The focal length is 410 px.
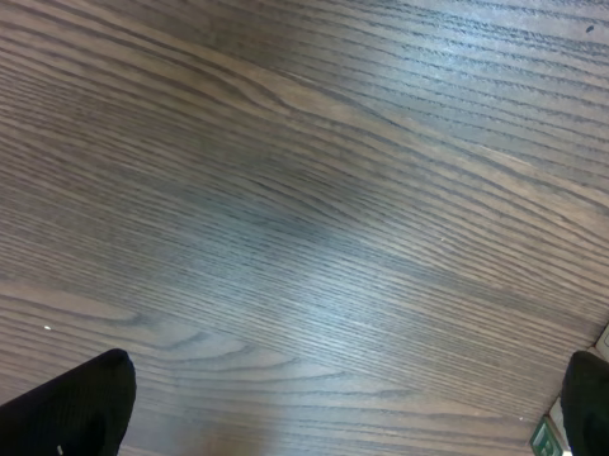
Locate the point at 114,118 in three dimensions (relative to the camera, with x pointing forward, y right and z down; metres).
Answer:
(0.213, -0.094, -0.055)

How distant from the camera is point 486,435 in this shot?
284 millimetres

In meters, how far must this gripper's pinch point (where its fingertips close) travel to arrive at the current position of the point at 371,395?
0.201

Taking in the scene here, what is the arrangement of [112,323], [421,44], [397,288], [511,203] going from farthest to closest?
[112,323], [397,288], [511,203], [421,44]

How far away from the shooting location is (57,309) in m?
0.265

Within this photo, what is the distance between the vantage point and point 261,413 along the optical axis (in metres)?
0.290

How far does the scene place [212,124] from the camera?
0.210 metres

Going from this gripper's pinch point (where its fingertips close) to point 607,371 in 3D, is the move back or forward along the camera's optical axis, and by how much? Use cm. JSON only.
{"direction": "back", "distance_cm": 1.9}

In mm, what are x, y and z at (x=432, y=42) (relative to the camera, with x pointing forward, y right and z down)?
(185, 59, -86)

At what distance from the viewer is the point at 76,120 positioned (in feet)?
0.707

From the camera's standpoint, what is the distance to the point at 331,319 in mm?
252

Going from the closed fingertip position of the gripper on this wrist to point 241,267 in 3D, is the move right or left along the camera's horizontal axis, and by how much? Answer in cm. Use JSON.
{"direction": "left", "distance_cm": 4.3}

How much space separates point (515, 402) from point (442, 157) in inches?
7.24

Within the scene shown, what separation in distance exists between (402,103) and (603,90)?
97mm

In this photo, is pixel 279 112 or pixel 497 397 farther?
pixel 497 397

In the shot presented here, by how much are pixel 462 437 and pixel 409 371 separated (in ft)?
0.248

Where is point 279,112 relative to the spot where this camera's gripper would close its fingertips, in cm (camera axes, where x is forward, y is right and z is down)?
(11.0, -2.0, -9.1)

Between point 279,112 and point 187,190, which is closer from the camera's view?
point 279,112

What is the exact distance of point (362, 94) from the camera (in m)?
0.198

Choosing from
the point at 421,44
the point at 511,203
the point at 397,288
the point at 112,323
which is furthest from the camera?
the point at 112,323

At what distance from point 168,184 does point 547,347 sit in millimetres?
249

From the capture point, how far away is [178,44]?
19.6cm

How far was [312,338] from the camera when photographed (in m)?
0.259

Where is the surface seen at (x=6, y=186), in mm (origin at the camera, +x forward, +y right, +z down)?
(233, -158, -22)

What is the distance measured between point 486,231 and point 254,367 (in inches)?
6.65

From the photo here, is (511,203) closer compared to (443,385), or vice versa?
(511,203)

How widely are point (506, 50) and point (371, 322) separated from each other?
0.543 feet
